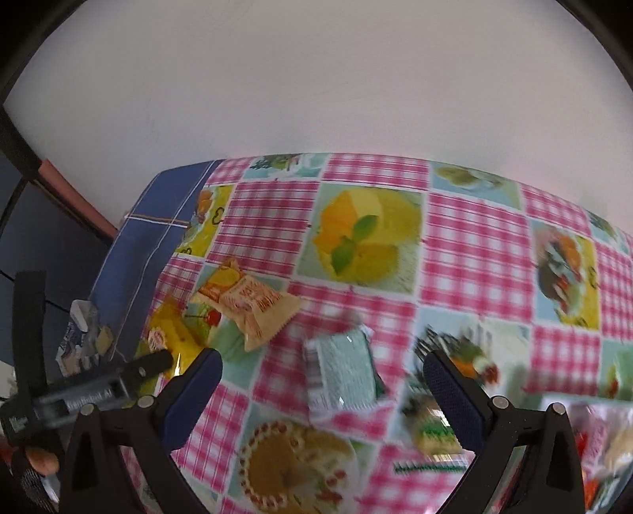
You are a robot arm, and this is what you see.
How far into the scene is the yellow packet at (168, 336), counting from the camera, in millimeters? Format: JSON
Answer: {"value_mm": 196}
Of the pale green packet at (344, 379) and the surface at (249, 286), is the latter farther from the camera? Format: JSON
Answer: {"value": true}
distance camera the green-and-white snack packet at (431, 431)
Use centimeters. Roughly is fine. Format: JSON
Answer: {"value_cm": 15}
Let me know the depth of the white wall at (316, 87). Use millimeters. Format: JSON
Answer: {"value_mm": 210}
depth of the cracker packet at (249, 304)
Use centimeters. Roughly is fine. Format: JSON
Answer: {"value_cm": 19}
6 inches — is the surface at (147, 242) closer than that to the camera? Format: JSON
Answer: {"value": false}
